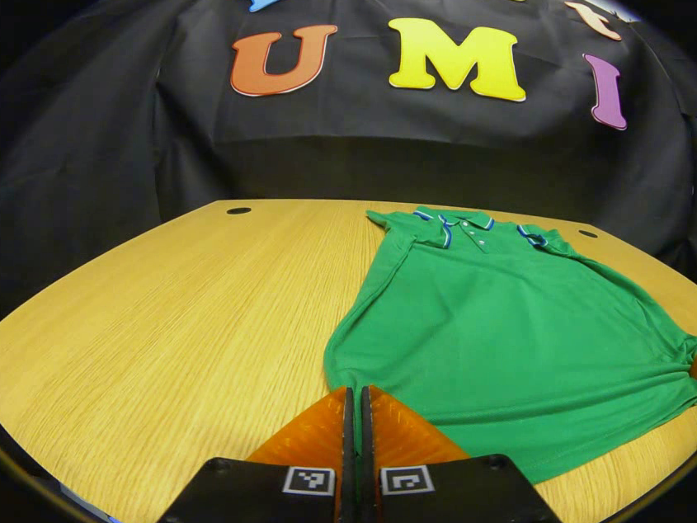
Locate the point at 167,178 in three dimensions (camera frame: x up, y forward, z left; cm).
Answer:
(28.7, 61.5, 53.4)

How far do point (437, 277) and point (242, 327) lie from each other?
0.684ft

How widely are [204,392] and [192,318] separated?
9.3cm

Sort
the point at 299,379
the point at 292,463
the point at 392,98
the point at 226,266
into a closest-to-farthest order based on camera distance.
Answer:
the point at 292,463
the point at 299,379
the point at 226,266
the point at 392,98

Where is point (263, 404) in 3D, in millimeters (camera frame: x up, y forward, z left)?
(-101, 138, 54)

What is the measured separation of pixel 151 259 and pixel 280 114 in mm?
488

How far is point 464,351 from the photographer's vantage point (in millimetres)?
178

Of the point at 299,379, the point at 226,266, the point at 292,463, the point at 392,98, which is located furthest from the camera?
the point at 392,98

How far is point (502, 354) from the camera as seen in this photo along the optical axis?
17.0cm

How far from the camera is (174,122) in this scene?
1.786 feet

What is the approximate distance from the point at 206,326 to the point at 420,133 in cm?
60.9

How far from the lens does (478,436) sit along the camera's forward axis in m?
0.109

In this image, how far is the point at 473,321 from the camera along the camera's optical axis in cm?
20.9

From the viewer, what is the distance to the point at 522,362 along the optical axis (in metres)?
0.159

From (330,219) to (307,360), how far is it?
346 mm

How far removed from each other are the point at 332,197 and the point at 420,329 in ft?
1.673

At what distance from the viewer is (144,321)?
19.6cm

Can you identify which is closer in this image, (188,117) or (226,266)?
(226,266)

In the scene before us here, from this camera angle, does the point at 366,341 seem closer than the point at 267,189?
Yes

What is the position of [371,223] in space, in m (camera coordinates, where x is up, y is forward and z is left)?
(0.078, 0.464, -0.041)

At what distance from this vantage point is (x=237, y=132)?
571 millimetres

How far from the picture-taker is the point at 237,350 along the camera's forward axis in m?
0.181

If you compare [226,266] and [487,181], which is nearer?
[226,266]
